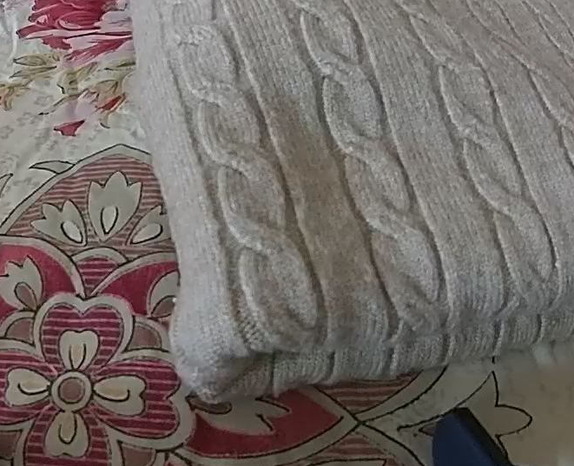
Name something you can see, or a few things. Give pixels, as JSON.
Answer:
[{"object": "beige cable-knit sweater", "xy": [434, 158]}]

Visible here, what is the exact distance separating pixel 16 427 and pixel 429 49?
5.16 inches

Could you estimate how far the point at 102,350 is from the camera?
0.116 metres

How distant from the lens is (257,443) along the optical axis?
108 mm

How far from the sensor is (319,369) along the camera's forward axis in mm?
105

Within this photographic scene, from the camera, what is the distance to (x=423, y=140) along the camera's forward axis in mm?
115

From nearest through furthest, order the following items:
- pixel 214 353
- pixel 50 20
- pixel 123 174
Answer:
pixel 214 353 < pixel 123 174 < pixel 50 20

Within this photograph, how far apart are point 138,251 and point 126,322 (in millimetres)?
21

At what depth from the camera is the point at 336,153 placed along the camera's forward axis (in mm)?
112

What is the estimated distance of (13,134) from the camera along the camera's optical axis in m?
0.166

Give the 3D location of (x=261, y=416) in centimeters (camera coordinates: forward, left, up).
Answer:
(11.2, 0.5, -4.0)

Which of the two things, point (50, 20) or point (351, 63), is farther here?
point (50, 20)

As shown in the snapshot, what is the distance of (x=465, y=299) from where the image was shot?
0.339 ft

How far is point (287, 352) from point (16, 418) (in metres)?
0.064

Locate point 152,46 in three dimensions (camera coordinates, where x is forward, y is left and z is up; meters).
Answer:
(0.130, 0.034, 0.049)

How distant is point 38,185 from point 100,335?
59 mm

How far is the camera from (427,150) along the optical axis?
114 mm

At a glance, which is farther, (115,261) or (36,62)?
(36,62)
